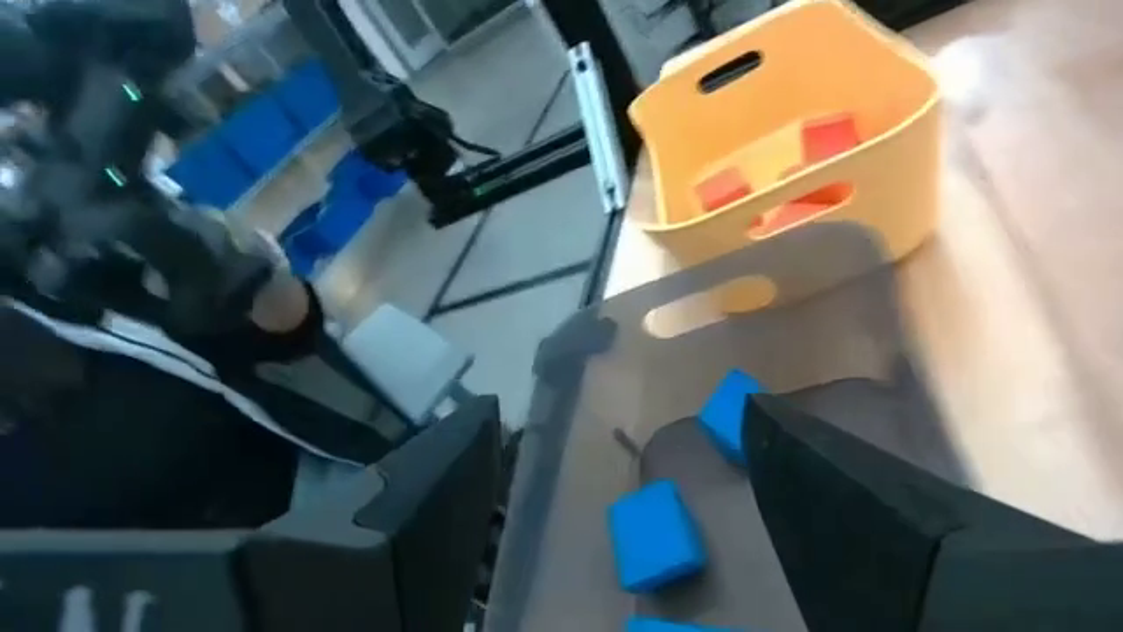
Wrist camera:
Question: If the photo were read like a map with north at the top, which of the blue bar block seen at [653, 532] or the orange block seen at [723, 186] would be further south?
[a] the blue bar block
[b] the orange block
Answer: [a] the blue bar block

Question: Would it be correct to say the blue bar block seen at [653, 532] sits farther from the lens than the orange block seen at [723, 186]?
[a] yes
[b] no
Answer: [b] no

